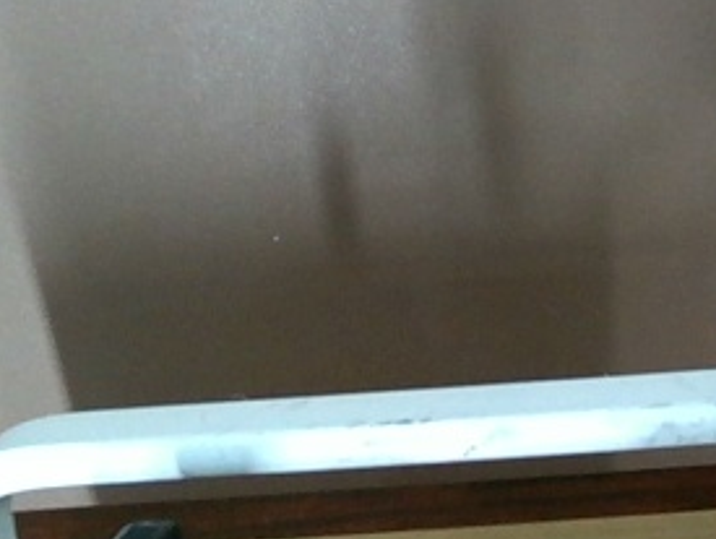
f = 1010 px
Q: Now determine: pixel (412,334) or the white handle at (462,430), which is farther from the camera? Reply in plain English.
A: Checking pixel (412,334) against the white handle at (462,430), the farther from the camera turns out to be pixel (412,334).
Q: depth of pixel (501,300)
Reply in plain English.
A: From where the picture was taken, pixel (501,300) is about 31 centimetres away.
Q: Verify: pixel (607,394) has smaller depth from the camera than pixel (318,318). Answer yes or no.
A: yes
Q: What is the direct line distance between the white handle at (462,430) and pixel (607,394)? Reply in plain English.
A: The white handle at (462,430) and pixel (607,394) are 2 centimetres apart.
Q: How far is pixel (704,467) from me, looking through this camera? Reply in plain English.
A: Looking through the camera, pixel (704,467) is about 19 centimetres away.
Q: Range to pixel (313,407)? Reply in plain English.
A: In this image, the depth of pixel (313,407) is roughly 17 centimetres.
